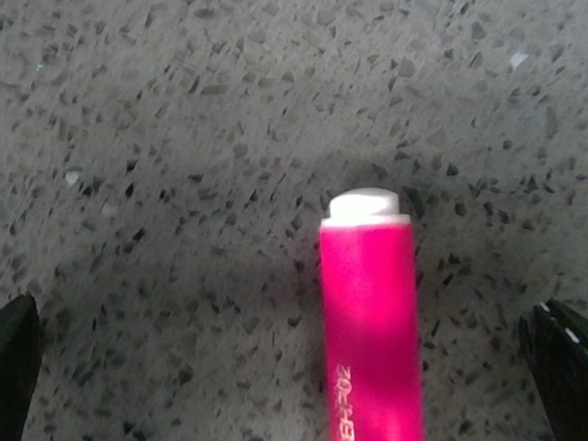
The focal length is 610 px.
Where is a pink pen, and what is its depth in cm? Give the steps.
Position in the image: (374, 352)
Endpoints: (324, 347), (417, 343)
Apparent size = √((417 − 324)² + (347 − 343)²) = 93 px
True size ≈ 1.4 cm
Distance = focal length × true size / apparent size = 610 × 1.4 / 93 = 9.2 cm
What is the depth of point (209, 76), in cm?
10.7
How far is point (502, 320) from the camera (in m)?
0.10
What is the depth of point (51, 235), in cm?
10.5
